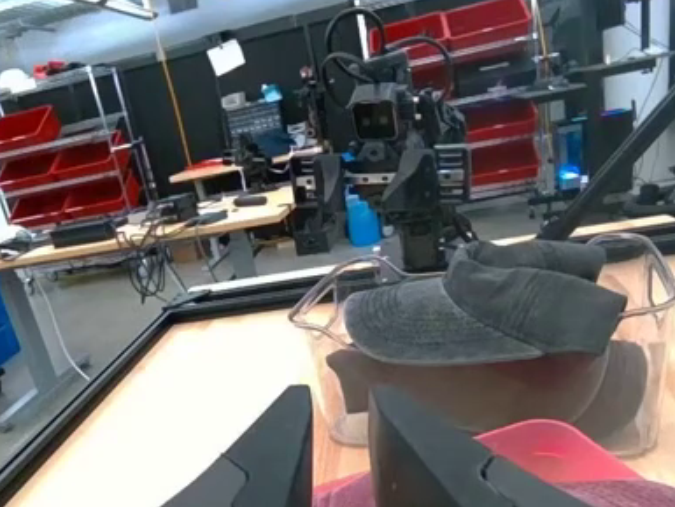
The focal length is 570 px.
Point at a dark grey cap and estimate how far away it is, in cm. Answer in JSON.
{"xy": [490, 313], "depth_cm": 36.8}
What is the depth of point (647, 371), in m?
0.374
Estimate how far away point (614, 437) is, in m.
0.375
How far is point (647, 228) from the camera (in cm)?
72.9
